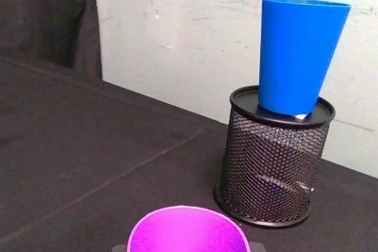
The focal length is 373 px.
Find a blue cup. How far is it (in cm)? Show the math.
Location: (298, 56)
Edge pixels: (260, 54), (331, 60)
Apparent size = √((331 - 260)² + (60 - 54)²) = 71 px
True size ≈ 5.0 cm
Distance from the camera = focal length · true size / apparent size = 373 · 5.0 / 71 = 26.3 cm
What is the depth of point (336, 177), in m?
0.396
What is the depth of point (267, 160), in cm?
29.0
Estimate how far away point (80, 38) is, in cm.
100.4
